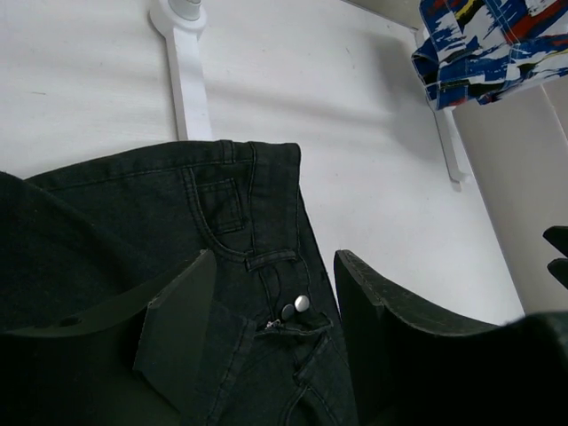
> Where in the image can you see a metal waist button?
column 303, row 303
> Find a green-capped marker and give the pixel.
not in the image
